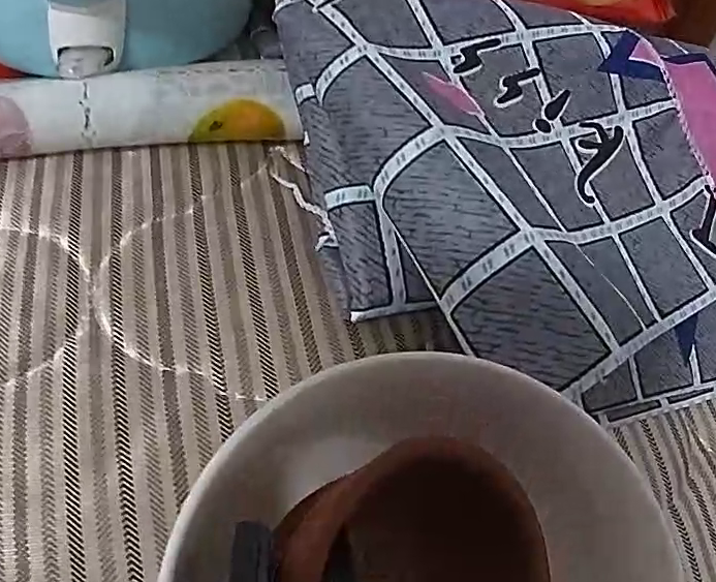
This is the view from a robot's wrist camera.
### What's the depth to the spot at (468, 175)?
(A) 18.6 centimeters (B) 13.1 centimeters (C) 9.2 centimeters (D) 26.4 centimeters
A

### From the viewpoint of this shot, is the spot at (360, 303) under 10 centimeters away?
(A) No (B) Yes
A

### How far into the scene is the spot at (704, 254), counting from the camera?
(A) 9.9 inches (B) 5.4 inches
A

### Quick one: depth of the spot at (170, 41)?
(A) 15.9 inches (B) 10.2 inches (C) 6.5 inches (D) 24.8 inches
B

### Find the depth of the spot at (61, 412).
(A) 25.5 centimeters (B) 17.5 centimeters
B

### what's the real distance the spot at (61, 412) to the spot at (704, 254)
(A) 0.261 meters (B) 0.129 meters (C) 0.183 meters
A

